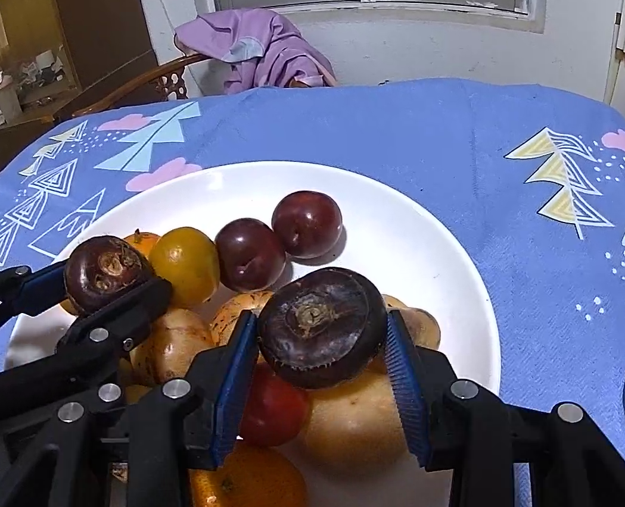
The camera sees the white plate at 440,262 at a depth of 18 centimetres.
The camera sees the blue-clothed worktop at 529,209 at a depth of 23 centimetres.
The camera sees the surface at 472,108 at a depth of 34 centimetres.
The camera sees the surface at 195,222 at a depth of 24 centimetres.
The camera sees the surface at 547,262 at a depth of 20 centimetres.
